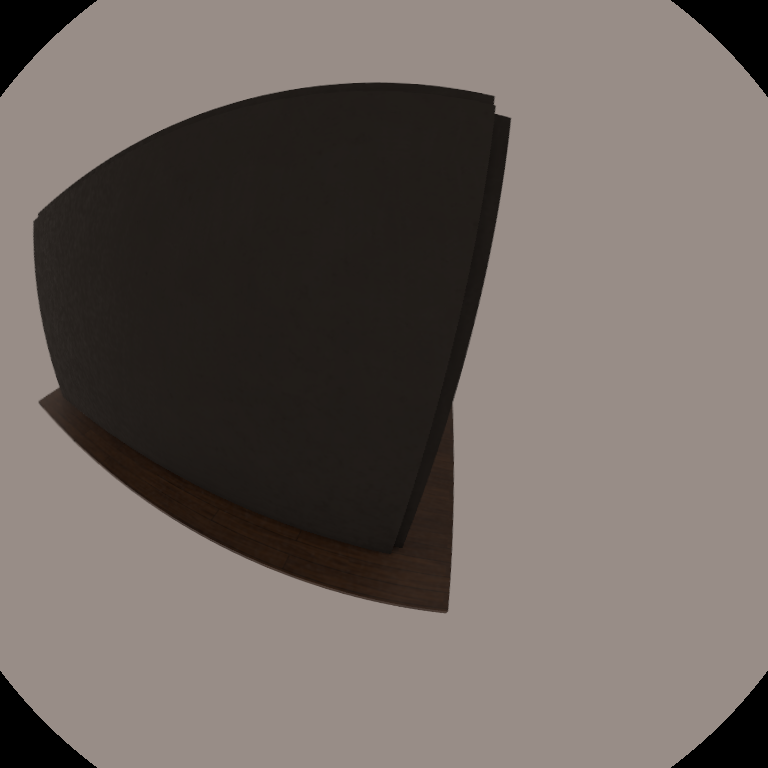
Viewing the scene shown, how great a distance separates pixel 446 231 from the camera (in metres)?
0.995

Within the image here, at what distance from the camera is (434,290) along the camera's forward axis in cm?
111.1

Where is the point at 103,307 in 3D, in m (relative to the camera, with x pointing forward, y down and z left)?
(1.526, -0.634, 2.325)

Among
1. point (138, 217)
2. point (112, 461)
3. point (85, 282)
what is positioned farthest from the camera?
point (112, 461)

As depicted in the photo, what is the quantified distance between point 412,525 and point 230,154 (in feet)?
9.421

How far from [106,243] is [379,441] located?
248.6cm

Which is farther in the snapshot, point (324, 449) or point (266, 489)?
point (266, 489)

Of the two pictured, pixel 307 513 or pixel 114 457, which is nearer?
pixel 307 513

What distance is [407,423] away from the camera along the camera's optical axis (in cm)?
141.8

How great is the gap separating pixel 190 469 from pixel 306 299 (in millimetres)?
1992

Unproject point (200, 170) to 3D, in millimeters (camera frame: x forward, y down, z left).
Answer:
(992, -1108, 953)

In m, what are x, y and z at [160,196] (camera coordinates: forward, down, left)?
(1.074, -1.098, 1.309)

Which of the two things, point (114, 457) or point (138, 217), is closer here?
point (138, 217)

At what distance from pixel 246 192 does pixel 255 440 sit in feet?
4.706

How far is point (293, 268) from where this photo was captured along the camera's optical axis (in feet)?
3.848

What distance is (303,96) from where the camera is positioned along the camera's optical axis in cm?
78.4

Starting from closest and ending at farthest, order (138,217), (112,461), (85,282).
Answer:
(138,217) → (85,282) → (112,461)

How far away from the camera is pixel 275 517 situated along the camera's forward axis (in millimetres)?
2089

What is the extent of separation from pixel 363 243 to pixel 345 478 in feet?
4.283

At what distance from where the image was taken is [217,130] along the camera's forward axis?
88.1cm

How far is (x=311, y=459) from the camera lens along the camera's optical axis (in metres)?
1.668

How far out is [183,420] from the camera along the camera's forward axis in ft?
5.938

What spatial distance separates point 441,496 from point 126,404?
3201 millimetres
